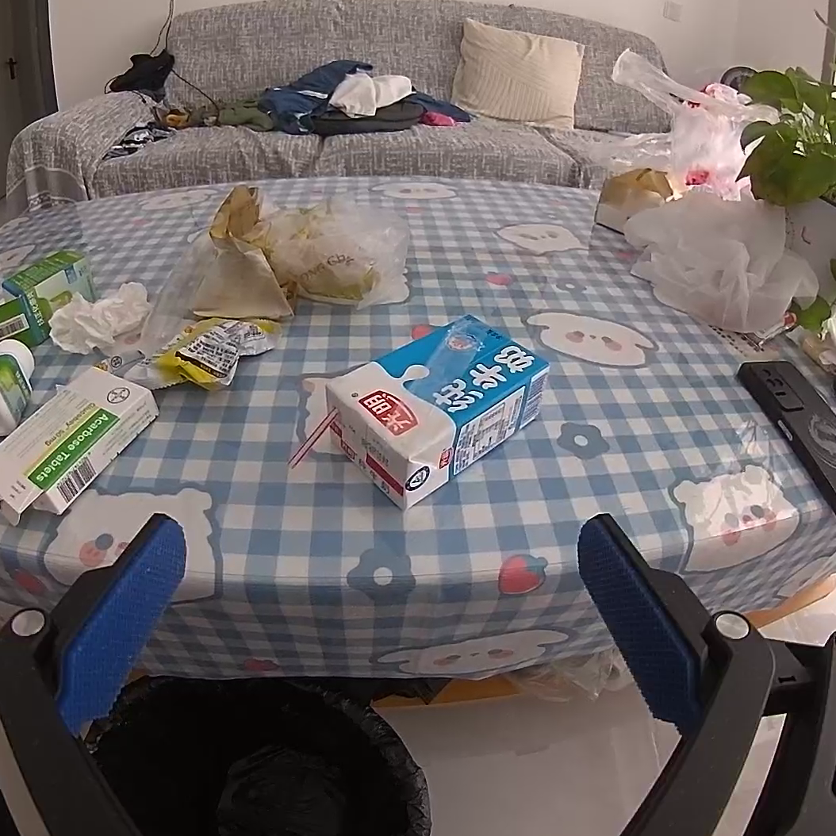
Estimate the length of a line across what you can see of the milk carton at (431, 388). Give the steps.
Actual span ≈ 7.3 cm
Edges: (402, 347), (480, 456)
Span in the image = √((480 - 402)² + (456 - 347)²) = 134 px
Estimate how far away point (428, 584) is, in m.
0.209
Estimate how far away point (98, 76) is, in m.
1.498
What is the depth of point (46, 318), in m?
0.341
